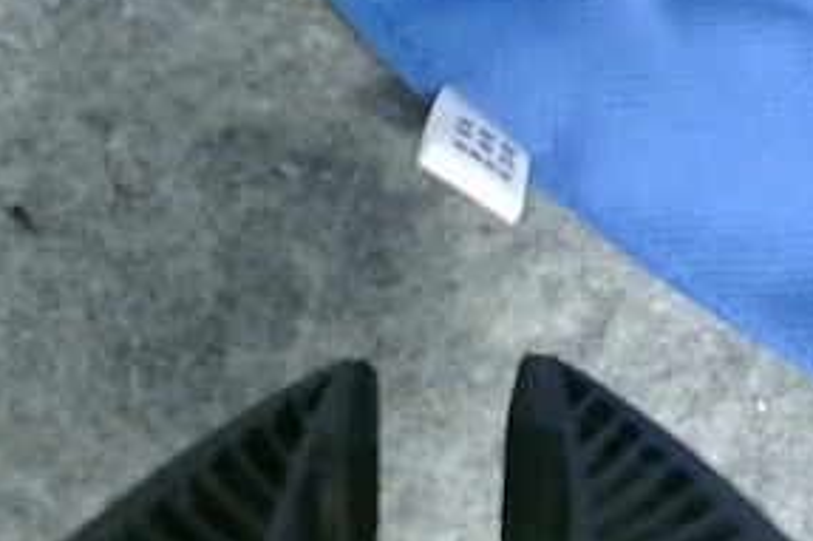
Input: Checking: how far is the small white tag from my camera right now?
[a] 9.1 cm
[b] 16.8 cm
Output: b
Input: Width across the small white tag, please. Measure in centimetres.
Output: 1.0 cm
Input: How much length does the small white tag have, in centimetres?
Output: 1.6 cm
